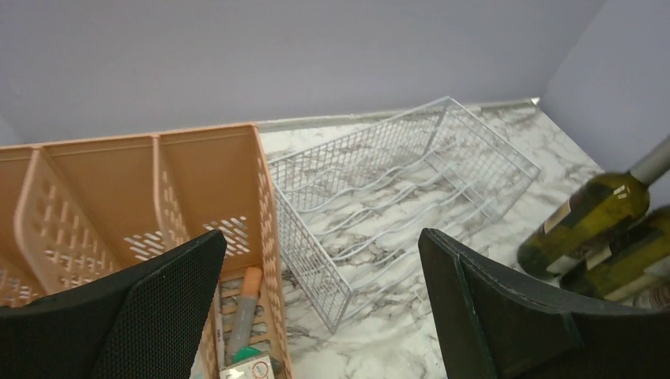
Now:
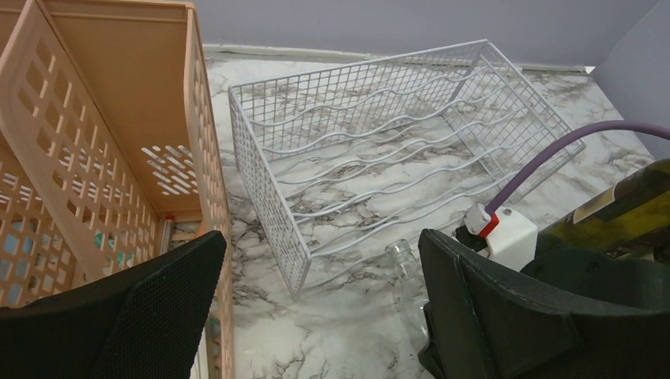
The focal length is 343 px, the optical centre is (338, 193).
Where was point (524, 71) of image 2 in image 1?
[483, 110]
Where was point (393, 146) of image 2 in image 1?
[388, 190]
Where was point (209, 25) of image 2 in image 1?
[218, 111]
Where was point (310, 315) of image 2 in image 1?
[347, 343]
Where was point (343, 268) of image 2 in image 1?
[367, 299]
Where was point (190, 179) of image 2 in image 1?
[237, 243]
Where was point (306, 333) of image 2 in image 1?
[347, 359]
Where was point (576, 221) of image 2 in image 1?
[547, 231]
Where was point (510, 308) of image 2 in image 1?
on the gripper
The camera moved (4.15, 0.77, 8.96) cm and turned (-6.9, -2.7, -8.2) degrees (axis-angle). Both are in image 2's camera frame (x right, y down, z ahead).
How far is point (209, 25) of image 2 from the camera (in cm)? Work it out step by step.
Same point in image 1: (218, 111)
Lens distortion: small
Corrected for the turn = (218, 111) rotated by (6.9, 2.7, 8.2) degrees = (248, 52)
Parallax in x = 248 − 209 = 39 px
Pixels from centre = 248 − 338 = -90 px
Depth = (focal length × move right − pixels from centre × move ahead) / parallax = (343 × 4.15 − (-90) × 8.96) / 39 = (1423.45 − (-806.4)) / 39 = 2229.85 / 39 = 57.2 cm
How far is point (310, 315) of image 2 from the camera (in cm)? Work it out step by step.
Same point in image 1: (347, 343)
Lens distortion: small
Corrected for the turn = (347, 343) rotated by (6.9, 2.7, 8.2) degrees = (345, 297)
Parallax in x = 345 − 310 = 35 px
Pixels from centre = 345 − 338 = 7 px
Depth = (focal length × move right − pixels from centre × move ahead) / parallax = (343 × 4.15 − 7 × 8.96) / 35 = (1423.45 − 62.72) / 35 = 1360.73 / 35 = 38.9 cm
